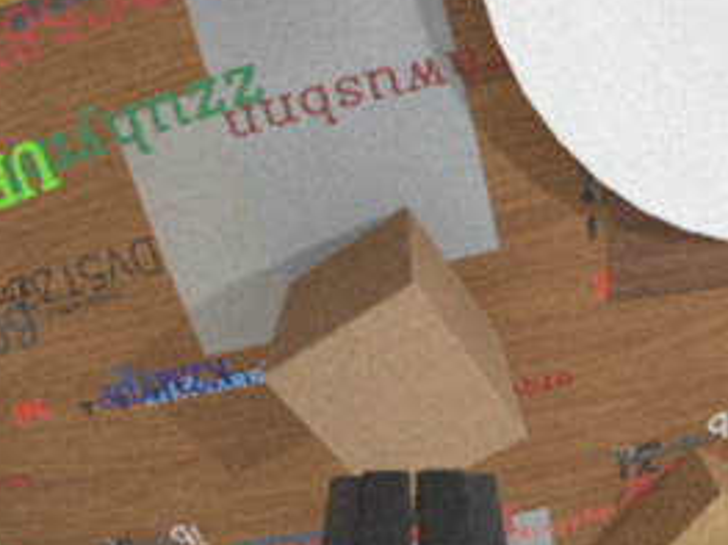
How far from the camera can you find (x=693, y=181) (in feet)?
0.803

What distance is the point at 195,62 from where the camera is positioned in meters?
0.251

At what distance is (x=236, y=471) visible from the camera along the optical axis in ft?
1.106

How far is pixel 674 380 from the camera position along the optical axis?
305 mm

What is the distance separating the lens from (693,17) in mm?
229

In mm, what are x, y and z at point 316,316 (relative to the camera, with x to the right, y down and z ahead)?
(-17, 16, 233)

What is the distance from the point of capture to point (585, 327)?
294 mm

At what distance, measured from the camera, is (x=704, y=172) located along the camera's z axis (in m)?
0.245

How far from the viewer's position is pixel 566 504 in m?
0.341

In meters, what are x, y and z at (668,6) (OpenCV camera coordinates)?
(0.120, -0.107, 0.228)
